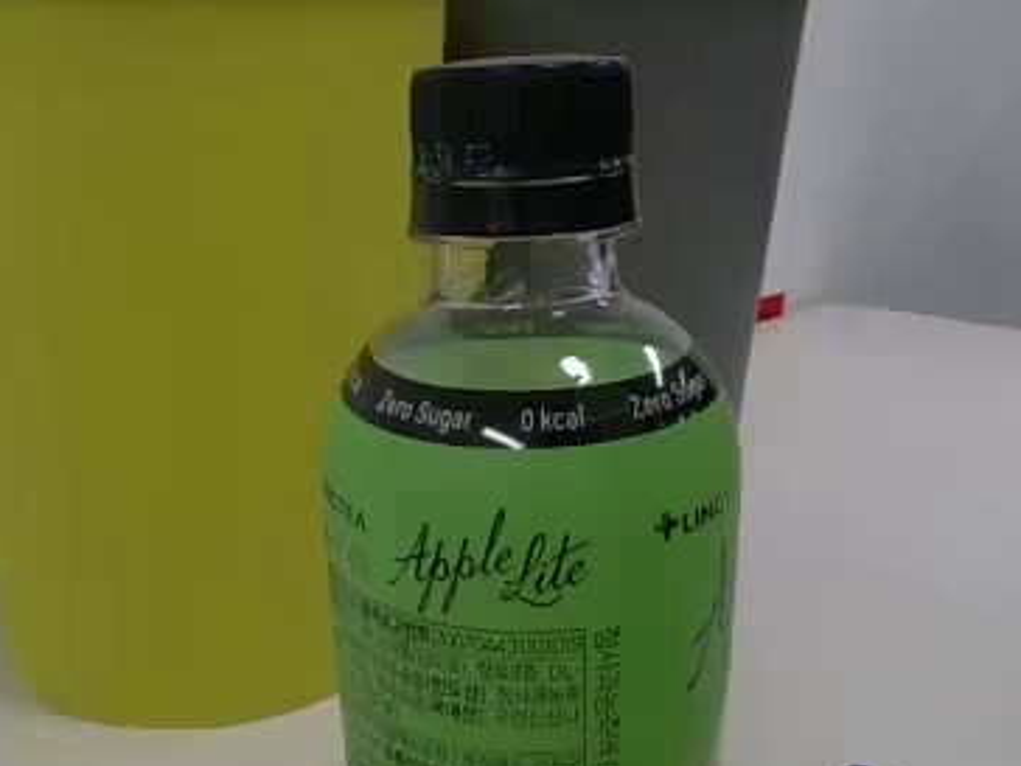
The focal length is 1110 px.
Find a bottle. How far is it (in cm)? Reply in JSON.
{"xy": [534, 719], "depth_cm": 15.1}
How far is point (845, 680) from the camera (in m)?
0.381
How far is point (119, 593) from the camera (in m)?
0.344
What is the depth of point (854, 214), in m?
0.858
